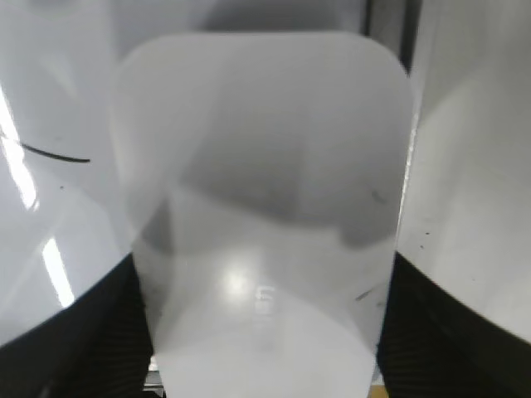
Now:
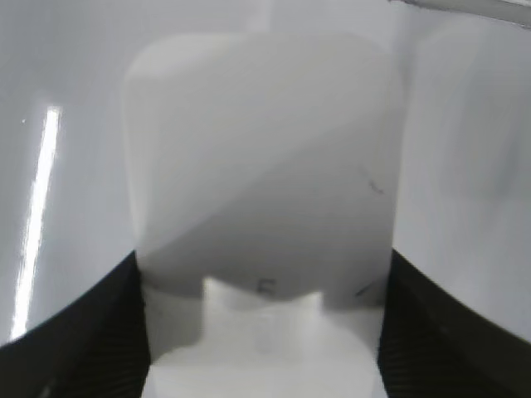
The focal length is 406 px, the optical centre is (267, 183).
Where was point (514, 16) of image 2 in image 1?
out of view
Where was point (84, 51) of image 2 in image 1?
out of view
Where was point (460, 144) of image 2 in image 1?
out of view
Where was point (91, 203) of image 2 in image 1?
out of view
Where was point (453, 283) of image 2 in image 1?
out of view
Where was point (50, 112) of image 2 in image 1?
out of view
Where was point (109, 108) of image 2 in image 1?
out of view
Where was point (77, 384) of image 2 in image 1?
on the gripper
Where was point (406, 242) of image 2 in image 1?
out of view
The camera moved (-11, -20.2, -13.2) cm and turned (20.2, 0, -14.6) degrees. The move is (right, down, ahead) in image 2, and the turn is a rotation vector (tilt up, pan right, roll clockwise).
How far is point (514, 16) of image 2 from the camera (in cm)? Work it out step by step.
In image 1: out of view, so can't triangulate
Depth by eye ≈ 19.8 cm
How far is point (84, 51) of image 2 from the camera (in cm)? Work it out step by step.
In image 1: out of view, so can't triangulate
Depth by eye ≈ 21.9 cm
